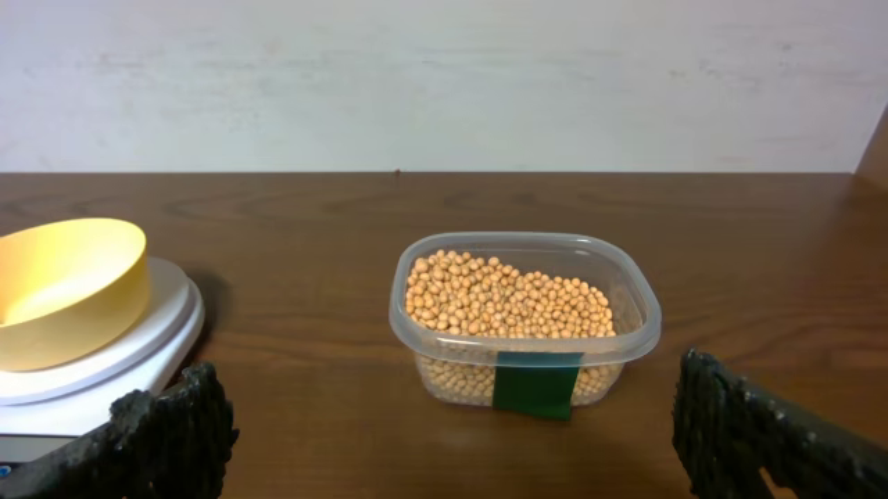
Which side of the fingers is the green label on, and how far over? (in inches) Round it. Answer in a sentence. The left/right displacement of the green label relative to the tool tip is 2 in to the right.
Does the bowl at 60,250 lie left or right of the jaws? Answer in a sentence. To line up with the bowl at 60,250, the gripper must shift left.
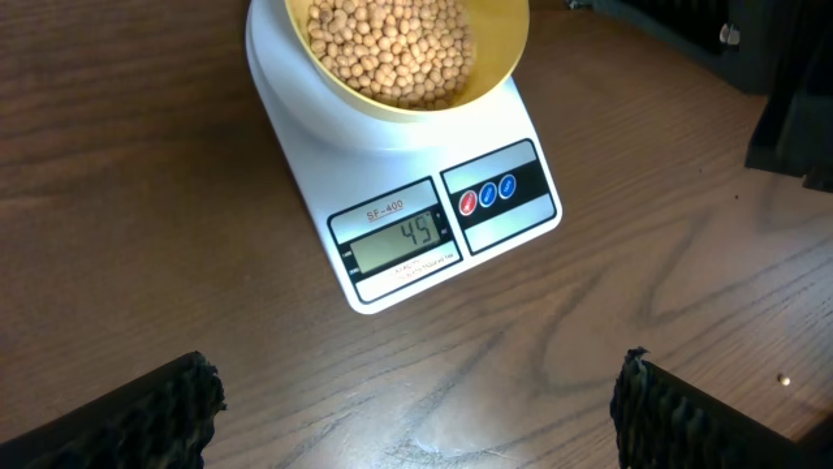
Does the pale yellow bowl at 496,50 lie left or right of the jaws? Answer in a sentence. To line up with the pale yellow bowl, the gripper must shift right.
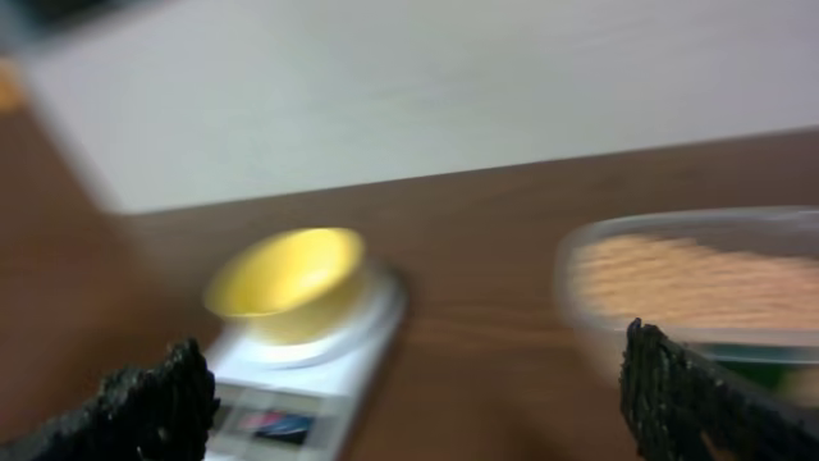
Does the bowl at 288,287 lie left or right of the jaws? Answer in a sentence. To line up with the bowl at 288,287, the gripper must shift left.
